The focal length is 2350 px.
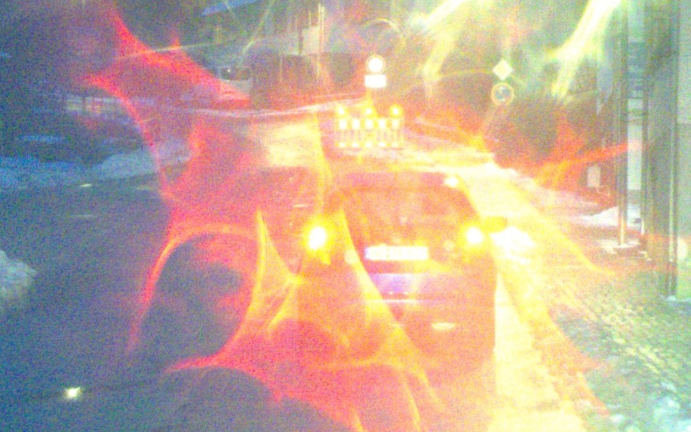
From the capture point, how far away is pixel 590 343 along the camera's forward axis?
63.8 feet

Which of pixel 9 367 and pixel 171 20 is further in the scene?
pixel 171 20

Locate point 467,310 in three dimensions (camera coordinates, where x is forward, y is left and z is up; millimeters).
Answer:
(18823, -977, -759)

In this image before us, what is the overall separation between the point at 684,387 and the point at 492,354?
3.95m

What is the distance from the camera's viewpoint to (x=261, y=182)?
18.9 metres

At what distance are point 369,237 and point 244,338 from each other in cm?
128

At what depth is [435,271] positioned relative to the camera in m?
18.8

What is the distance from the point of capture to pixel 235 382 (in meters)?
17.4

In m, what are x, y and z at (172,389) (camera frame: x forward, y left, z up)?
(16.33, 1.20, -1.20)

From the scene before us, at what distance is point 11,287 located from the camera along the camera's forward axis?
85.1 feet

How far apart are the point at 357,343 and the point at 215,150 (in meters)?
1.92

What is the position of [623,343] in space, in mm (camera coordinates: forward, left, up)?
(18541, -2197, -1003)

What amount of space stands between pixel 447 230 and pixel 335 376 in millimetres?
1471

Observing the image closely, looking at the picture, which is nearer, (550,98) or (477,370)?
(477,370)

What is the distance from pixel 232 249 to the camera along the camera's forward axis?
1892 centimetres

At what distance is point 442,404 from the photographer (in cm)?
1549

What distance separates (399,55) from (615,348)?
53725mm

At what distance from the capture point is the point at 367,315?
1892 centimetres

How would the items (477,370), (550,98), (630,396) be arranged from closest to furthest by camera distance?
(630,396) < (477,370) < (550,98)

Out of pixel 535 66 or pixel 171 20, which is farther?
pixel 171 20

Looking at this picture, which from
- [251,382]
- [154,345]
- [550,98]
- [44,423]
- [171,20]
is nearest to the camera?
[44,423]

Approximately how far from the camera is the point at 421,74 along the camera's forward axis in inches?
2825

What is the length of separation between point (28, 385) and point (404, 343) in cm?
351
